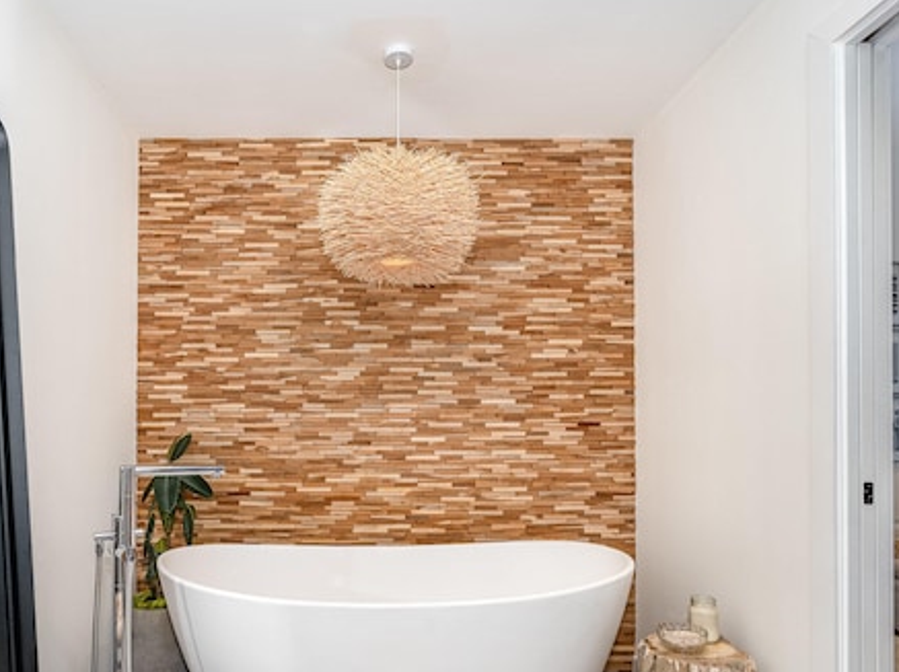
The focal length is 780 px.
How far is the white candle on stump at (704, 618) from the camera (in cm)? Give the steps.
Edge pixels: (704, 594), (708, 642)
True span ~ 15.9 cm
Span in pixels = sqrt((708 - 704)**2 + (642 - 594)**2) = 48 px
Depth = focal length * true span / span in pixels = 780 * 15.9 / 48 = 258.4 cm
